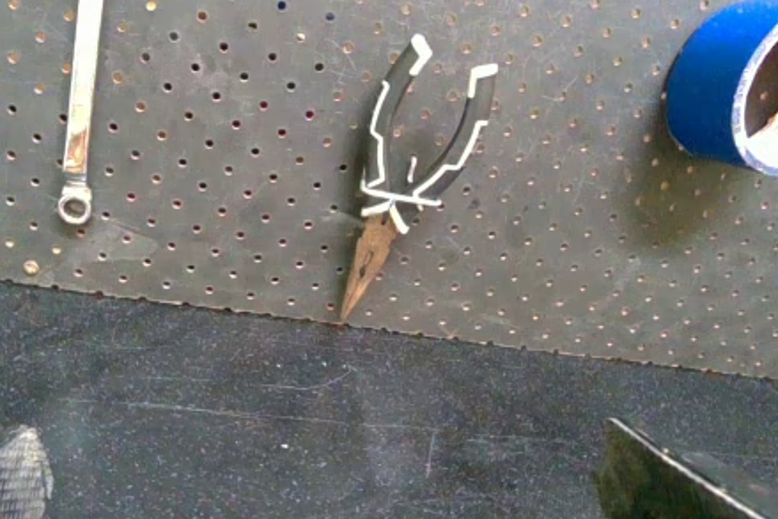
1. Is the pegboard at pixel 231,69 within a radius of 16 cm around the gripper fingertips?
no
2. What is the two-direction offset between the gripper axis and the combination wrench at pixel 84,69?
Move 13 cm left and 2 cm up.
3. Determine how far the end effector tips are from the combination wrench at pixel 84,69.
The gap is 27 cm.
